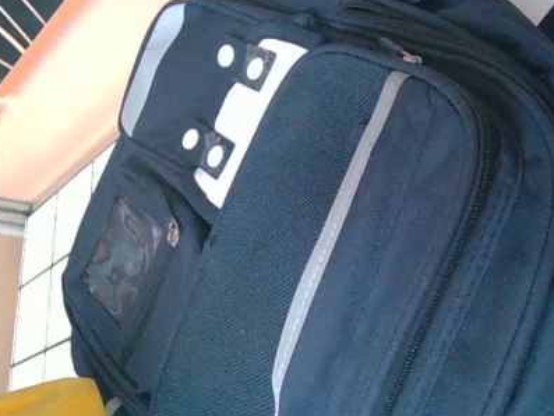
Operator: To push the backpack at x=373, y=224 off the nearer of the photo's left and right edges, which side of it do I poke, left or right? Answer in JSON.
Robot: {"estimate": "left"}
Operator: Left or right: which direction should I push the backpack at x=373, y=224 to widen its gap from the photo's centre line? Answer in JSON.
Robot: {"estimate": "right"}
